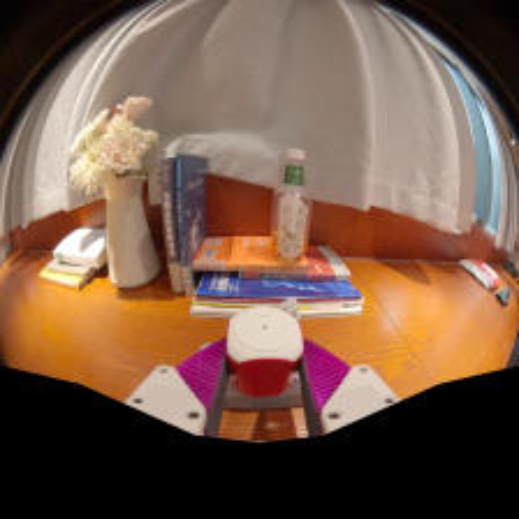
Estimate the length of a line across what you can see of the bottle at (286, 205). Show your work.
Actual size ≈ 5.7 cm
Endpoints: (274, 204), (309, 207)
Apparent size = √((309 - 274)² + (207 - 204)²) = 35 px
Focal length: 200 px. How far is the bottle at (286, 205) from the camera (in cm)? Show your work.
Distance from the camera = focal length · actual size / apparent size = 200 · 5.7 / 35 = 32.6 cm
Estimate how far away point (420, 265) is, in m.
0.514
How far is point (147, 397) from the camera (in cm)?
6.5
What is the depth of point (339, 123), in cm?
30.4
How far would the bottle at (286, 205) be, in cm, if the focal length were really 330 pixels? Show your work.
Distance from the camera = focal length · actual size / apparent size = 330 · 5.7 / 35 = 53.7 cm
